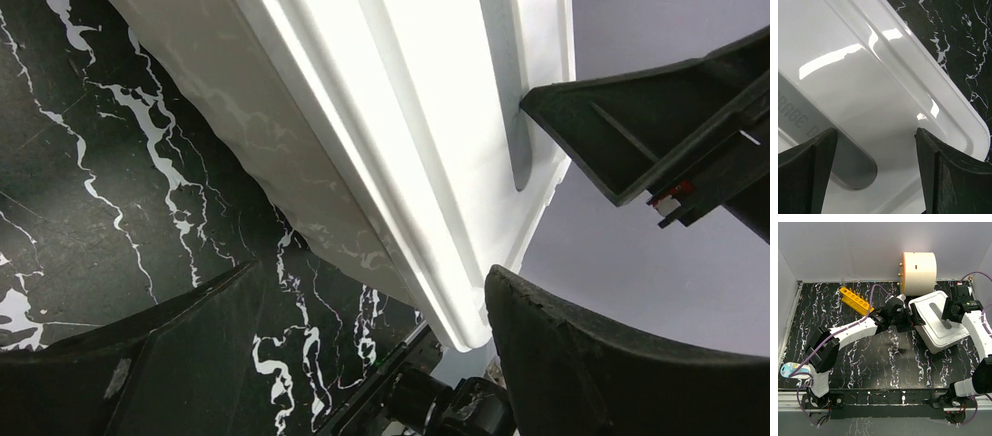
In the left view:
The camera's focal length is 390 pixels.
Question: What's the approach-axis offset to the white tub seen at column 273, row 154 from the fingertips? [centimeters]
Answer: 7.0 centimeters

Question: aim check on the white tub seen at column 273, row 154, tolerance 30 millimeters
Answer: no

